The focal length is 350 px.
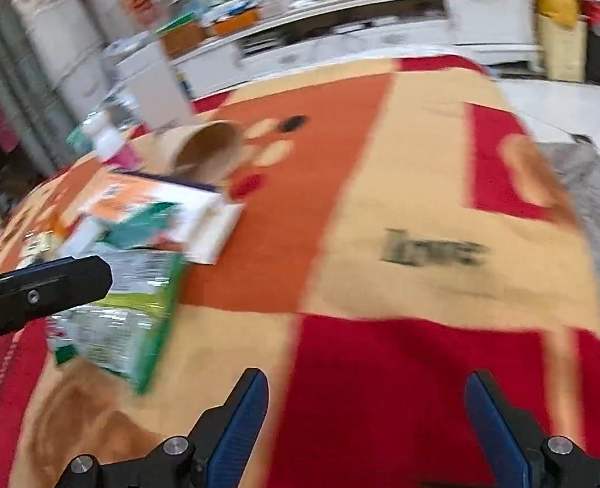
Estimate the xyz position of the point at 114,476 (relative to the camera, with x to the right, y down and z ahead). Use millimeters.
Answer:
(-49, 54, 64)

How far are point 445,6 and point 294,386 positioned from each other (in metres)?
1.79

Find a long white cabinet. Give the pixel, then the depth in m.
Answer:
[414,20], 1.418 m

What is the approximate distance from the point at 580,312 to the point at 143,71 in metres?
0.48

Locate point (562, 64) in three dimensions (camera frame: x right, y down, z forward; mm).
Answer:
(1188, -927, 1168)

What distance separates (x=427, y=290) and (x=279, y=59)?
1.90 m

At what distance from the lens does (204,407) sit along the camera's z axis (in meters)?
0.17

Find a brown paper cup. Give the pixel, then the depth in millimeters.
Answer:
(205,149), 347 millimeters

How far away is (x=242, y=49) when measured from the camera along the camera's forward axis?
1795 mm

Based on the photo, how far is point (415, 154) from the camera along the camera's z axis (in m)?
0.25

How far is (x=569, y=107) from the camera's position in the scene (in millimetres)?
1057

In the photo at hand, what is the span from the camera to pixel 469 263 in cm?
17.1

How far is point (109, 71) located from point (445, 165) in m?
2.89

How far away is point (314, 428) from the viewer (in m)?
0.14

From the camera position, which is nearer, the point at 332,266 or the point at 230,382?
the point at 230,382

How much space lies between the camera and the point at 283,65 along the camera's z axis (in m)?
1.76

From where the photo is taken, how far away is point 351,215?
22.8 cm

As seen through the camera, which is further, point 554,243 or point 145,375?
point 145,375

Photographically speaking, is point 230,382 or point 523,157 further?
point 523,157
